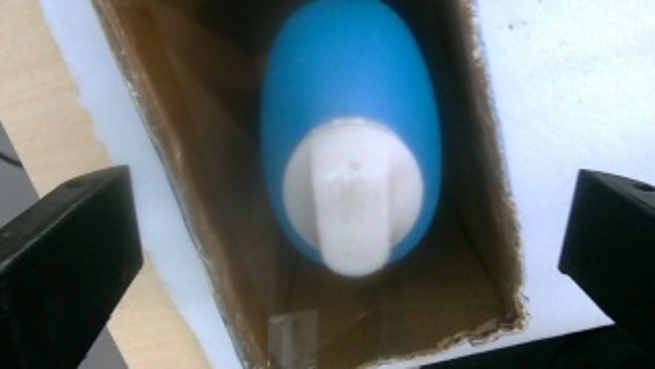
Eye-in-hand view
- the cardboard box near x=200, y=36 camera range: 19.3 centimetres
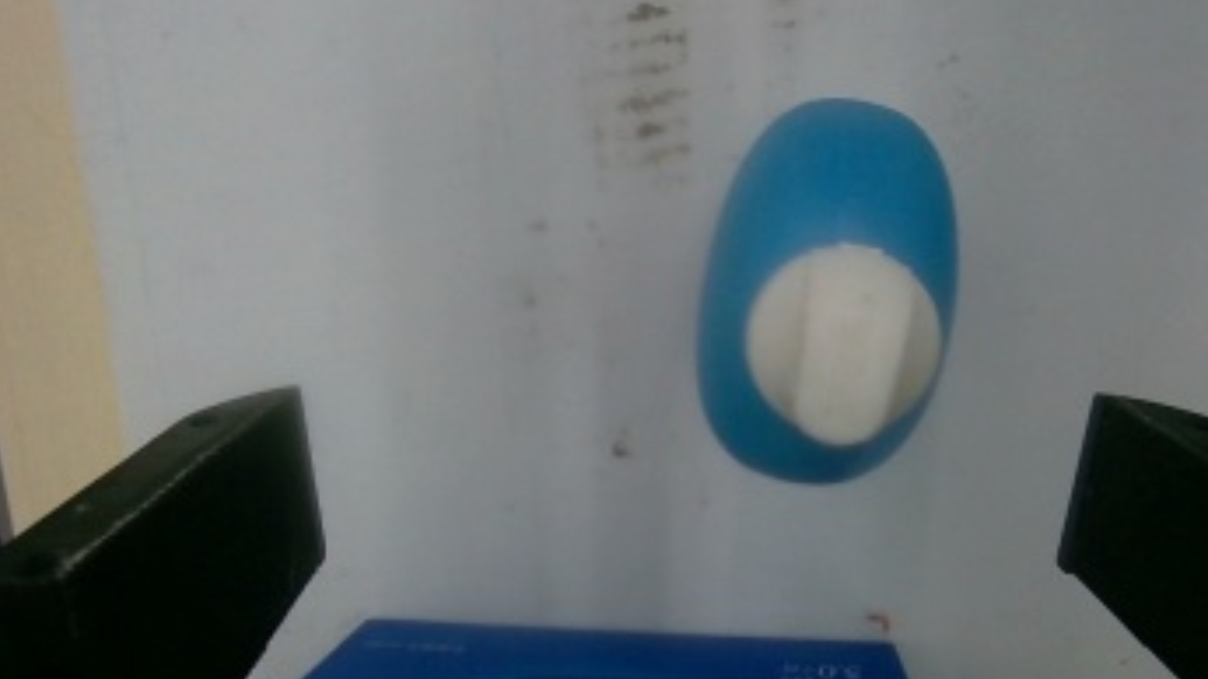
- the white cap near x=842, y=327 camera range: 12.5 centimetres
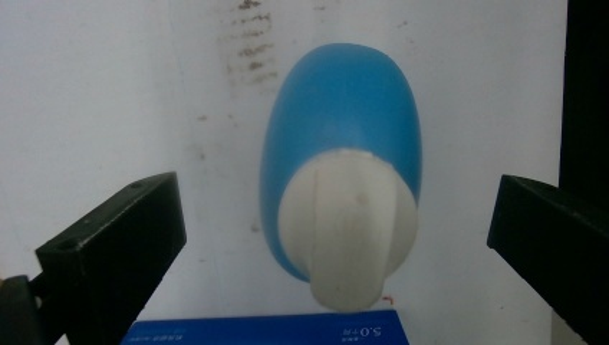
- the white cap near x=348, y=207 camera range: 6.6 centimetres
